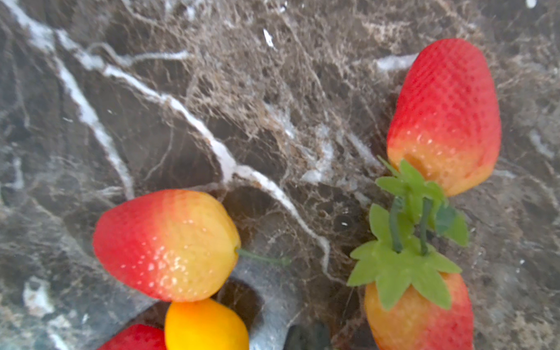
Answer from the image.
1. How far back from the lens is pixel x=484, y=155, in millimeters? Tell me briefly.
Estimated at 92 mm.
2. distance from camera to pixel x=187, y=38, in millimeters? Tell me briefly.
Approximately 132 mm.
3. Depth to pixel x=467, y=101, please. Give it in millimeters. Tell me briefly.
Roughly 92 mm.
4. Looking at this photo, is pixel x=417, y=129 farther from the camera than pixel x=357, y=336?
No
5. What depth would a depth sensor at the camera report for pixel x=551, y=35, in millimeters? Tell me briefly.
The depth is 116 mm.
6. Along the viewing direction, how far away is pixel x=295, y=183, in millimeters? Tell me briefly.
Depth: 127 mm.
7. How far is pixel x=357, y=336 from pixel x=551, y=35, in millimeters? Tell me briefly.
Close to 157 mm.
